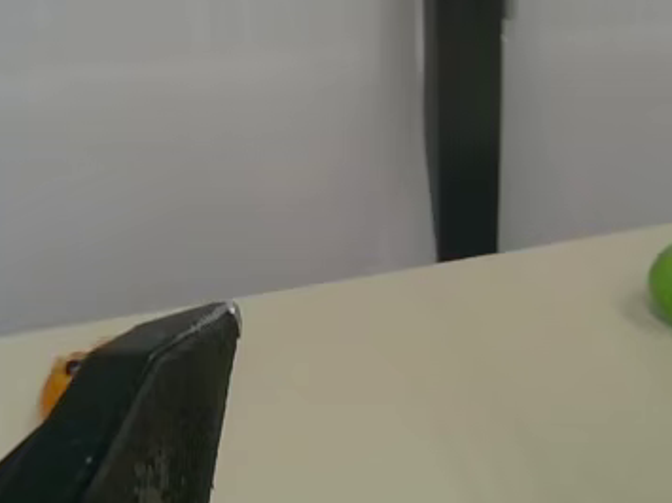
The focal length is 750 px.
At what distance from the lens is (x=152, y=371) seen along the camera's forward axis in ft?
0.251

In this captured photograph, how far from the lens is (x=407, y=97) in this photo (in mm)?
720

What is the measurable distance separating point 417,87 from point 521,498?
439 mm

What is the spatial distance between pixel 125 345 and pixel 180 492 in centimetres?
1.7

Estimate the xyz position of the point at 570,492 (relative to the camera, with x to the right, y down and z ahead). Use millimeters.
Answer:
(126, 130, 387)

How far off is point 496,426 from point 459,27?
39.8 centimetres

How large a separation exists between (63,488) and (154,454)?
0.040ft

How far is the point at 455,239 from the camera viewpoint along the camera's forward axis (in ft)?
2.559

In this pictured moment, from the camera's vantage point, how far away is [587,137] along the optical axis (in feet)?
2.490

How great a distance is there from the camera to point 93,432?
6.8 centimetres

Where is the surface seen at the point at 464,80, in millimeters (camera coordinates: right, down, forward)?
(125, -164, 707)

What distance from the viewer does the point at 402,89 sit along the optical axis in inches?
28.20

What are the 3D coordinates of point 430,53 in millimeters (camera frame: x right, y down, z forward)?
(91, -187, 701)

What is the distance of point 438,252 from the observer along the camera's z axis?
2.595 feet

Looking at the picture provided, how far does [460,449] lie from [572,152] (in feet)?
1.442

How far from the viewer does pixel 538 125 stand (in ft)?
2.447

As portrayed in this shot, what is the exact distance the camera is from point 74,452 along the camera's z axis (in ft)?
0.218
